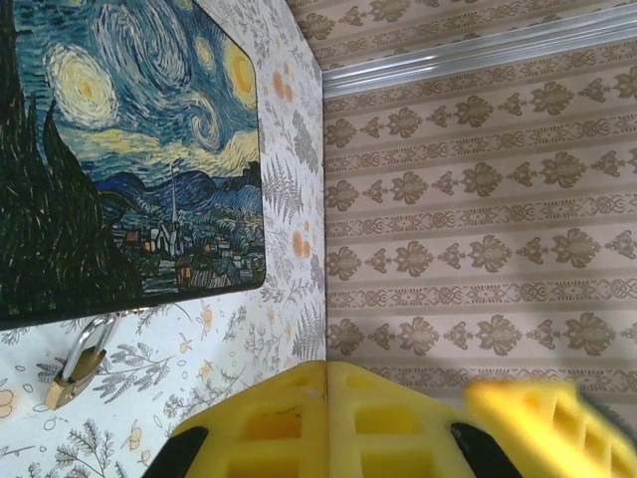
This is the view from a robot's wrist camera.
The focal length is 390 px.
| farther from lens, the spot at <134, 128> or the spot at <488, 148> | spot at <488, 148> |
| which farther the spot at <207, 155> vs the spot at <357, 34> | spot at <357, 34> |
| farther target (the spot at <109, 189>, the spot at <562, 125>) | spot at <562, 125> |
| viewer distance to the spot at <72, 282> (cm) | 14.1 |
